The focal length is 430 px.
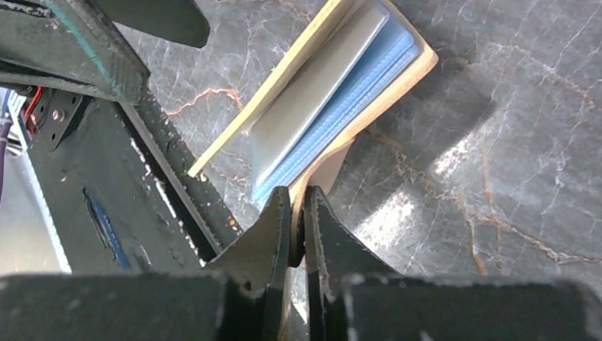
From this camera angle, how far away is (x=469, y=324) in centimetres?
3.1

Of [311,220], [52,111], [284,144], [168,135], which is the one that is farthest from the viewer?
[52,111]

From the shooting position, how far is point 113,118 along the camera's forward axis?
1.105 ft

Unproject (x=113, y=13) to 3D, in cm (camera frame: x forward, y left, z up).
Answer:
(20.3, 9.0, 7.5)

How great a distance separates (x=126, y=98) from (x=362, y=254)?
0.097m

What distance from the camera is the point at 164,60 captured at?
12.17 inches

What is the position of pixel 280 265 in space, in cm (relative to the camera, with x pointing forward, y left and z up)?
(8.2, 0.4, -1.8)

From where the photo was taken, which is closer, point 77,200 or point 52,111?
point 77,200

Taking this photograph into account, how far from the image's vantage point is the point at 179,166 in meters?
0.293

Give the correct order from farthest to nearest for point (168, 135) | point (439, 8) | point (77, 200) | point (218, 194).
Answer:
point (77, 200) → point (168, 135) → point (218, 194) → point (439, 8)

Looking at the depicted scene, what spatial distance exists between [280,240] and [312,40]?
0.280 ft

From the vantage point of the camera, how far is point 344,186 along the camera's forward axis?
0.213 metres

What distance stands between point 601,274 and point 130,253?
27.1cm

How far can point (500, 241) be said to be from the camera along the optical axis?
170 millimetres

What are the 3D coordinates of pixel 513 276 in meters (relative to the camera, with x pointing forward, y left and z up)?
(0.166, -0.081, -0.040)

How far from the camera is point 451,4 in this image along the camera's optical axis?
19.0cm

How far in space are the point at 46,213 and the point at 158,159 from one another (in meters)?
0.142

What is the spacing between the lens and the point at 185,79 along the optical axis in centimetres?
29.3

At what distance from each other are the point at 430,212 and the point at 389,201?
0.064 ft

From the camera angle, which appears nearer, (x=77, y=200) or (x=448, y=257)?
(x=448, y=257)

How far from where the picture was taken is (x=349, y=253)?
8.8cm

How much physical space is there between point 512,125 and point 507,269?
0.184ft

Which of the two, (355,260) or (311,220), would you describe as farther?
(311,220)
